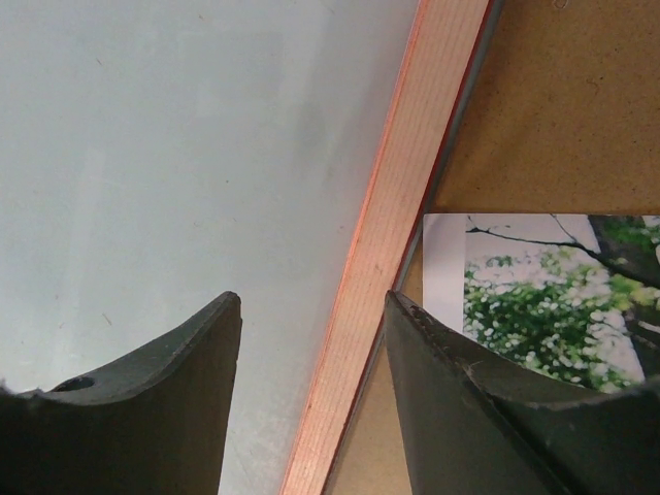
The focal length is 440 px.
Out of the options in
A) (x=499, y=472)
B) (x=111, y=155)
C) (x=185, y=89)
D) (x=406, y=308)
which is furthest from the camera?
(x=111, y=155)

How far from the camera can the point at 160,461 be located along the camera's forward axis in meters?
0.070

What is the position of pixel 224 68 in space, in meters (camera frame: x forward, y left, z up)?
(0.169, 0.041, 0.069)

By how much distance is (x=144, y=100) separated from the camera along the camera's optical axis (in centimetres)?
18.5

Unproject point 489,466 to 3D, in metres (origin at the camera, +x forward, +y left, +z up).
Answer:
(0.062, -0.022, -0.031)

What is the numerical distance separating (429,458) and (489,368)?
25mm

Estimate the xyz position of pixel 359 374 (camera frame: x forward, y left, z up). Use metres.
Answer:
(0.178, -0.012, -0.051)

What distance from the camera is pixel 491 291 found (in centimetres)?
15.7

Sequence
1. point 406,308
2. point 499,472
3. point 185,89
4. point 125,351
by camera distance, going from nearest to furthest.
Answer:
point 499,472, point 406,308, point 185,89, point 125,351

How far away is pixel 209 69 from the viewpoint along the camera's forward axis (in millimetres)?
171

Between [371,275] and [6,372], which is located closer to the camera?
[371,275]

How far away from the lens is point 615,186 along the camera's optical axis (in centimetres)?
13.6

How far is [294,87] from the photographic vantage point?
16.2cm

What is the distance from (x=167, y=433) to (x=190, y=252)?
0.134 metres

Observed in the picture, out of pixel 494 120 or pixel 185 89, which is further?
pixel 185 89

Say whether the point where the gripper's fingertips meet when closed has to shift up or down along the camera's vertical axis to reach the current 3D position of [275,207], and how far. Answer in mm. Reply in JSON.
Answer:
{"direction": "up", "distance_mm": 34}

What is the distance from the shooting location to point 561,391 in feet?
0.223

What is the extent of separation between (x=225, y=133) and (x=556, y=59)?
0.386ft

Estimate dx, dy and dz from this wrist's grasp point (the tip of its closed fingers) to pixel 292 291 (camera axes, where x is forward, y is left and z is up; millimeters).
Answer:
(36, 10, -1)

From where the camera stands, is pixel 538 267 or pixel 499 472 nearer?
pixel 499 472

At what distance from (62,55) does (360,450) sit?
22.1cm

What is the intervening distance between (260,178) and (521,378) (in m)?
0.127

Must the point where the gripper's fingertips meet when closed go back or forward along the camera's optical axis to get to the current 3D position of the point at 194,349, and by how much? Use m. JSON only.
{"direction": "back", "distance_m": 0.057}

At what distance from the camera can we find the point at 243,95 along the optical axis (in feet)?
0.555

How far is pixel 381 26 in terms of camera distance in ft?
0.480

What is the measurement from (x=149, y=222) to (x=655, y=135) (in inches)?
7.56

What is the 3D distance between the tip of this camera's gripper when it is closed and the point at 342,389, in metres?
0.054
